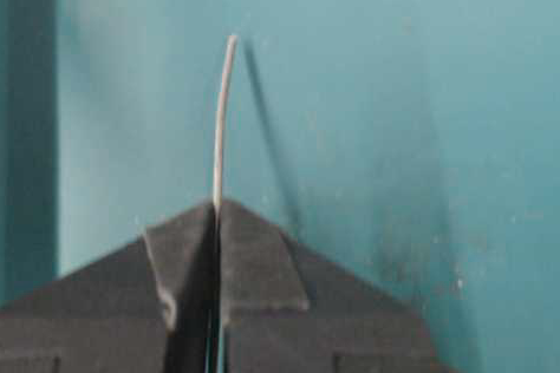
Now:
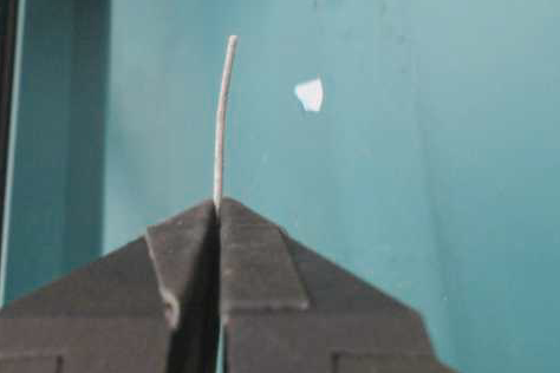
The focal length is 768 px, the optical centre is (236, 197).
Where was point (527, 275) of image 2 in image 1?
out of view
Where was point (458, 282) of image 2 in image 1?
[532, 197]
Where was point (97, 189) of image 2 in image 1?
[50, 99]
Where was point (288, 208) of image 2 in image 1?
[301, 110]
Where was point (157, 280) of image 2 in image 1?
on the gripper
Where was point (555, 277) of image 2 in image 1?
out of view
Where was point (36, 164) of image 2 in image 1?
out of view
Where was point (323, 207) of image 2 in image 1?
[346, 106]
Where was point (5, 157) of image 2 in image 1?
out of view
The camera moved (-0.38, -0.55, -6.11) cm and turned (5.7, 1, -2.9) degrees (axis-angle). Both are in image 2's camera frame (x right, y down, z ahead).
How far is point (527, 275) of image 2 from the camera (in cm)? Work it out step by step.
In image 1: out of view, so can't triangulate
Estimated depth ≈ 24.4 cm
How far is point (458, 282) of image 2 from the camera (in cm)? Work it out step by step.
In image 1: (532, 197)
Lens distortion: small
With the camera's turn undone = (532, 197) rotated by (-5.7, -1, 2.9) degrees = (516, 288)
Parallax in x = 516 − 458 = 58 px
Pixels from centre = 516 − 236 = 280 px
Depth = (focal length × move right − pixels from centre × move ahead) ÷ parallax = (768 × (-0.38) − 280 × (-6.11)) ÷ 58 = (-291.84 − (-1710.8)) ÷ 58 = 1418.96 ÷ 58 = 24.5 cm
